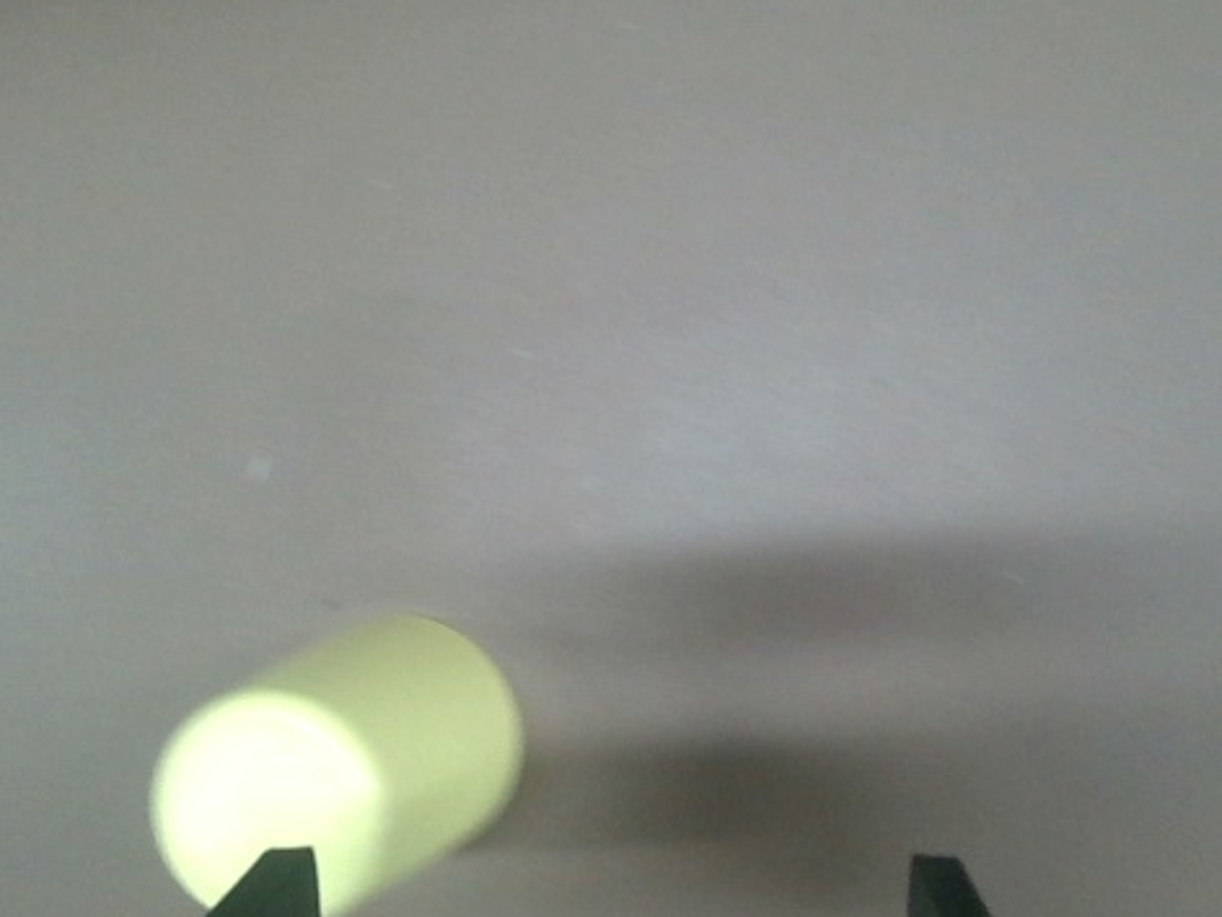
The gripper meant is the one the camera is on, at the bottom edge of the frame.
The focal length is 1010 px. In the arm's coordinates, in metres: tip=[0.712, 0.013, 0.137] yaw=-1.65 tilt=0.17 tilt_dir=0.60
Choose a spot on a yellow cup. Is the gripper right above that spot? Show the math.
Yellow cup: at (335, 768)
Going straight down, the gripper lands at: (700, 721)
Offset right in the image ~ -0.076 m
Offset up in the image ~ 0.004 m
Image right, in the arm's axes = (cos(yaw), sin(yaw)) = (cos(-1.65), sin(-1.65)) = (-0.079, -0.997)
Image up, in the arm's axes = (-sin(yaw), cos(yaw)) = (0.997, -0.079)
Move = offset right * image right + offset up * image up = -0.076 * (-0.079, -0.997) + 0.004 * (0.997, -0.079) = (0.010, 0.075) m
New position = tip + move = (0.712, 0.013) + (0.010, 0.075) = (0.722, 0.088) m
Length of the move = sqrt(0.010**2 + 0.075**2) = 0.076 m
Lined up (within 0.02 m)? 0.076 >= 0.02, so no
